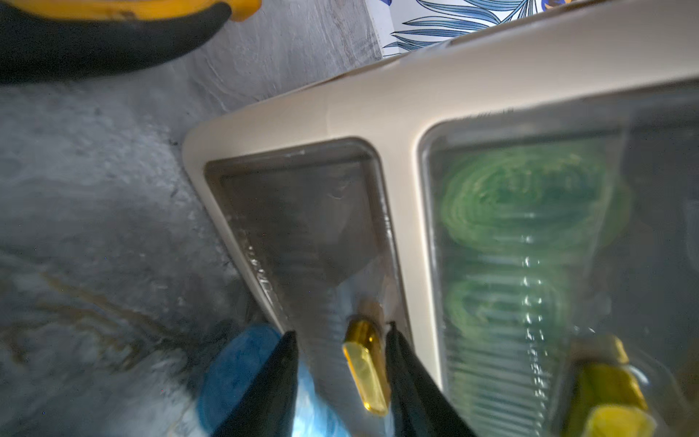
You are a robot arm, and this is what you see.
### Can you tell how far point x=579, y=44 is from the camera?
49 millimetres

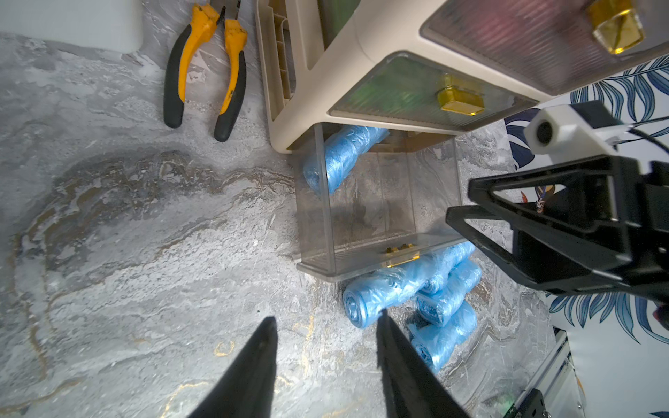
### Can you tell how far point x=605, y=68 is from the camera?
143 millimetres

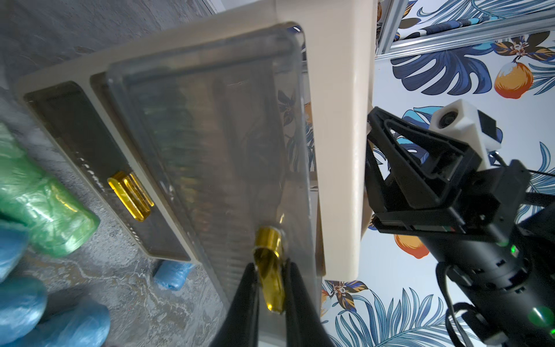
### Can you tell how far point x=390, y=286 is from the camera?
489 millimetres

